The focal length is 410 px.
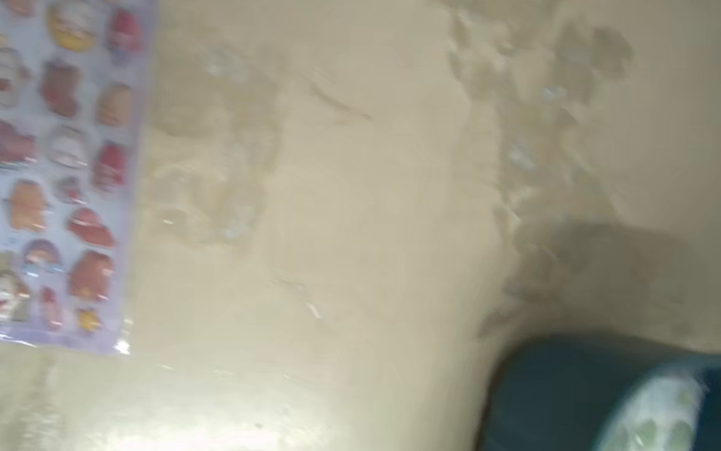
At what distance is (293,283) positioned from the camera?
19.3cm

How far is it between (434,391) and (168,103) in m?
0.20

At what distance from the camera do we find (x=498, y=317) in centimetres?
26.4

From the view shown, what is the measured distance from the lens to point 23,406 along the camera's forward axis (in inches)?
5.32

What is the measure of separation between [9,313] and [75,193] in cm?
5.1

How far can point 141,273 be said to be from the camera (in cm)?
15.6

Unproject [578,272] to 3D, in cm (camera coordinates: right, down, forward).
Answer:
(12.7, 2.9, 29.3)

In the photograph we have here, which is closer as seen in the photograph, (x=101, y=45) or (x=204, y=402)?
(x=101, y=45)

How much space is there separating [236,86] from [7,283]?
4.56 inches

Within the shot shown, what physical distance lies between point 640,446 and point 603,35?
8.61 inches

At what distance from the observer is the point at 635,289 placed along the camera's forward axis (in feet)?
1.06

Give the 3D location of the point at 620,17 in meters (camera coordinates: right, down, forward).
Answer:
(0.132, -0.102, 0.276)

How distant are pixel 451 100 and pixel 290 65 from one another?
8.6 cm

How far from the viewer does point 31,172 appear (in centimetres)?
13.1

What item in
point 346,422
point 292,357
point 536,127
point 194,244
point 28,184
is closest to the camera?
point 28,184

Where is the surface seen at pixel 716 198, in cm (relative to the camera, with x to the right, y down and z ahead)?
(22.7, -1.3, 34.9)

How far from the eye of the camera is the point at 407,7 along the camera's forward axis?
0.676 feet

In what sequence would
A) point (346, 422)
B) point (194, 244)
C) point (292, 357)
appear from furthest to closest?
point (346, 422), point (292, 357), point (194, 244)

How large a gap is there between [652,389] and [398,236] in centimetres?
17.5

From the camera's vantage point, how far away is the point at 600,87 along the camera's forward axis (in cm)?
27.7

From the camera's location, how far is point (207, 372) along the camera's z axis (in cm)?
17.5

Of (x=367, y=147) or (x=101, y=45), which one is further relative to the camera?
(x=367, y=147)

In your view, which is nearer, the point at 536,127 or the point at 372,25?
the point at 372,25
